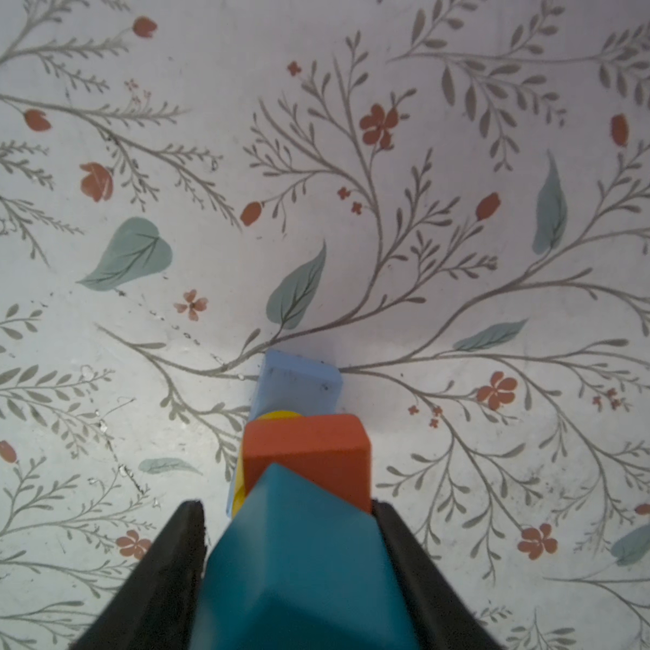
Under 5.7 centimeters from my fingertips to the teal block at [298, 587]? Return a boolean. true
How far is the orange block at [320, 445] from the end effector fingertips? 28 millimeters
